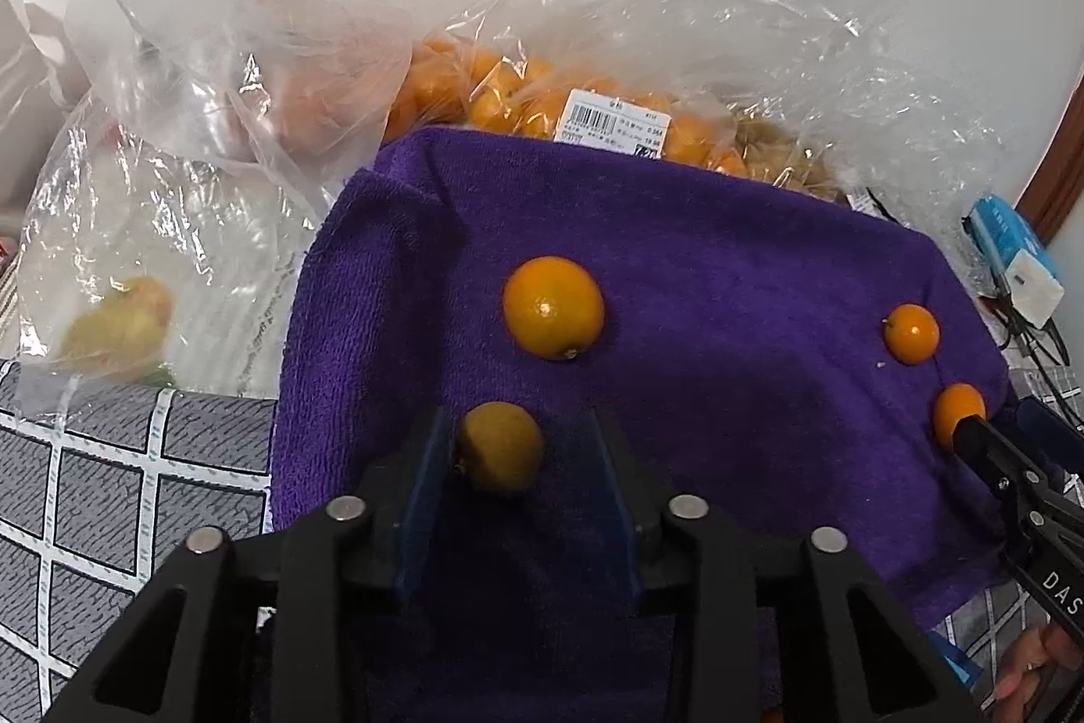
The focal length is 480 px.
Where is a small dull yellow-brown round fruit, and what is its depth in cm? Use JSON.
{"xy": [501, 449], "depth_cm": 11.7}
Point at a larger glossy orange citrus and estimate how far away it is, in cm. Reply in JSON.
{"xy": [553, 307], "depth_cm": 14.6}
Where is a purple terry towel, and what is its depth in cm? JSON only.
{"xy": [720, 252], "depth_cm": 21.7}
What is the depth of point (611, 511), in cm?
8.2
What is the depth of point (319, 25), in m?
0.199
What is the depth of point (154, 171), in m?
0.153
